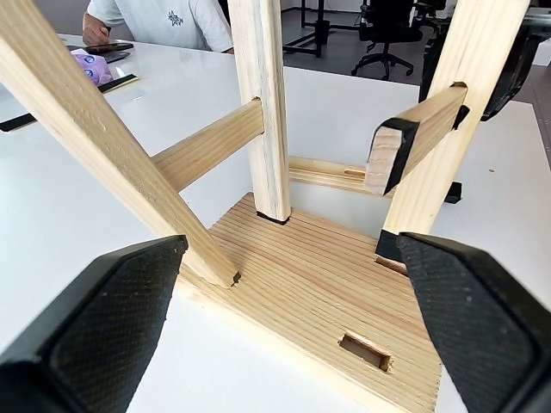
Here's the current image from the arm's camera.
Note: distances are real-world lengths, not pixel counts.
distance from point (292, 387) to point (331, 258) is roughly 111 mm
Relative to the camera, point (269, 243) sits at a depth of 265 mm.
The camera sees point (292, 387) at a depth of 194 mm.
